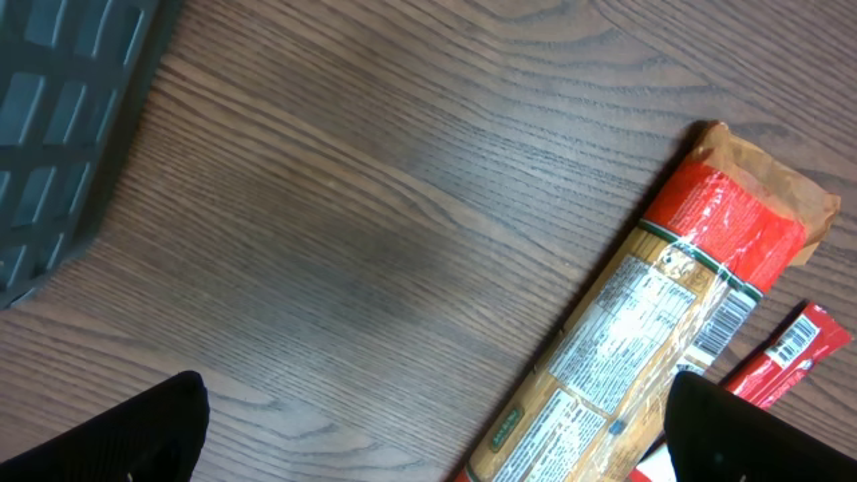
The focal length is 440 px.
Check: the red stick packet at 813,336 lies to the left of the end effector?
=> No
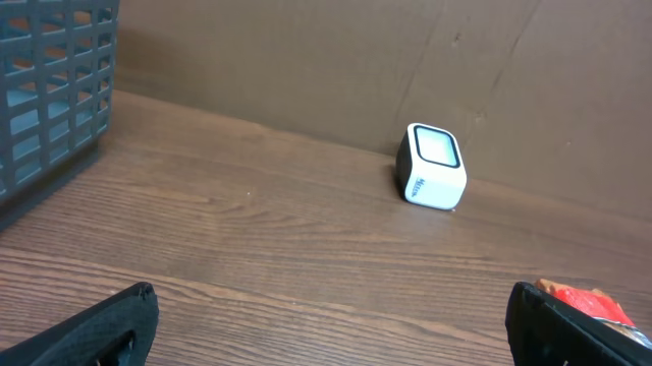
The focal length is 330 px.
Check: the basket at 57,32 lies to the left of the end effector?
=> Yes
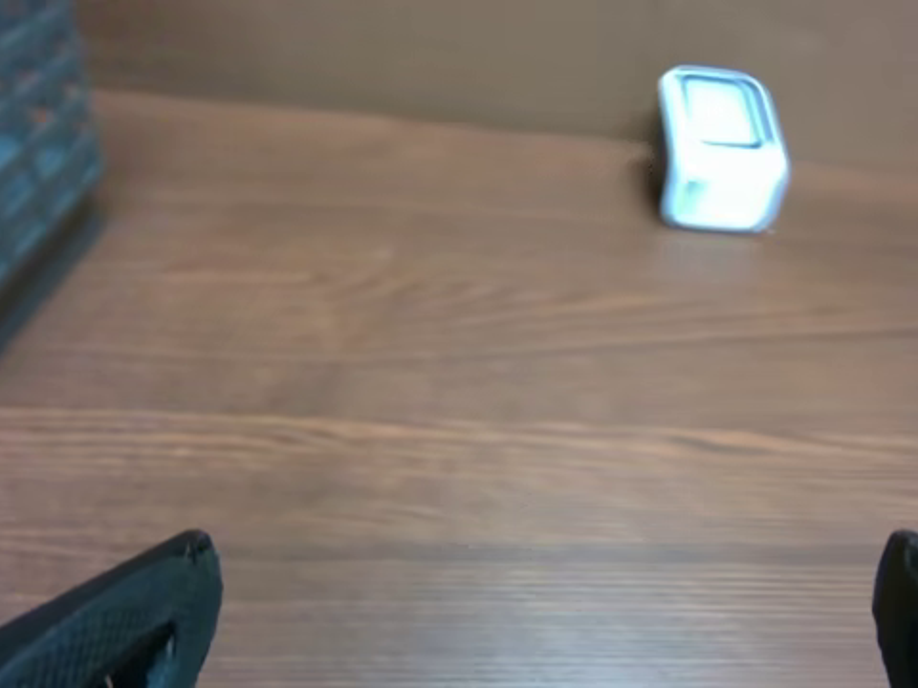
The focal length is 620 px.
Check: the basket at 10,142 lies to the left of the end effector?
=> Yes
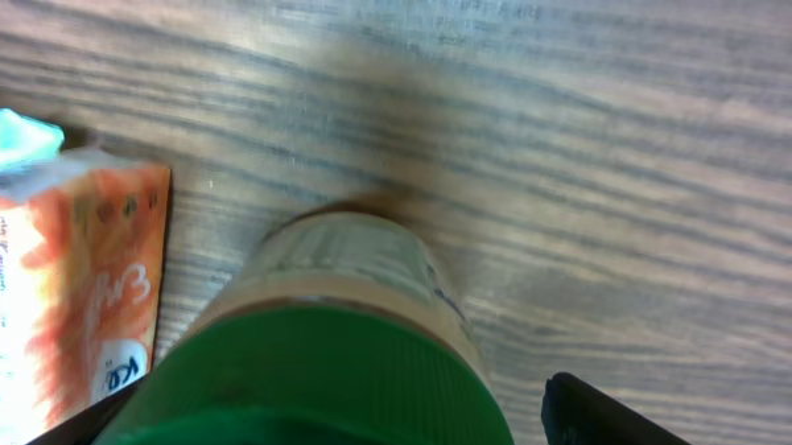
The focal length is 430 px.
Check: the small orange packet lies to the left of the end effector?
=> Yes
